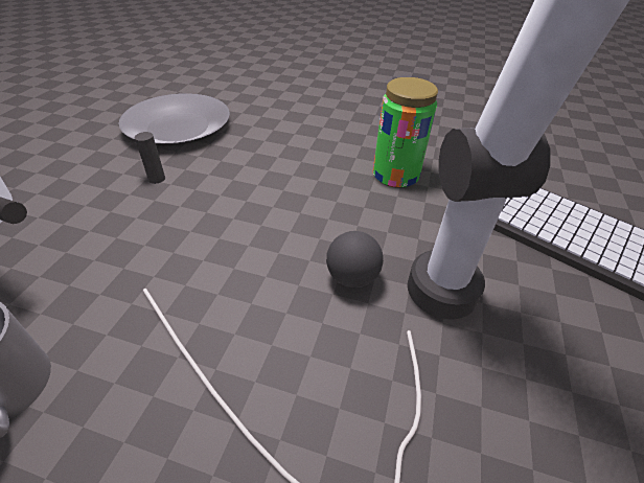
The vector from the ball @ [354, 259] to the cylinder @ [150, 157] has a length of 358 mm.
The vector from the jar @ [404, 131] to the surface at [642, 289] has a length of 349 mm.
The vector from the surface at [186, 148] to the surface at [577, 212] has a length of 628 mm.
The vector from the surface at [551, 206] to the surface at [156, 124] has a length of 687 mm.
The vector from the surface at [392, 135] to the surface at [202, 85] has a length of 528 mm.
